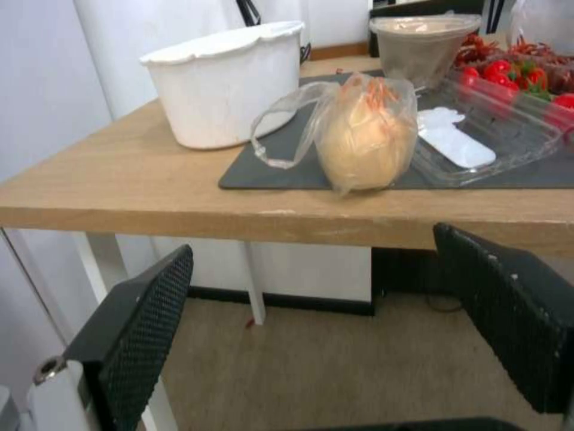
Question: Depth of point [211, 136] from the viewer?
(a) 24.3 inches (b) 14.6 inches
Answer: b

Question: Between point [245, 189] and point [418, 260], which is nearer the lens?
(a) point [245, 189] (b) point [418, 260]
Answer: a

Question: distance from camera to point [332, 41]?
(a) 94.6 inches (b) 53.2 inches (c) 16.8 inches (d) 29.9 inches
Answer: d

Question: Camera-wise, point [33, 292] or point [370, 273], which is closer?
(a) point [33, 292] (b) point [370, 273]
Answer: a

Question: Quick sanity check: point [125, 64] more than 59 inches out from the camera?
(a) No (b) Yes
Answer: a

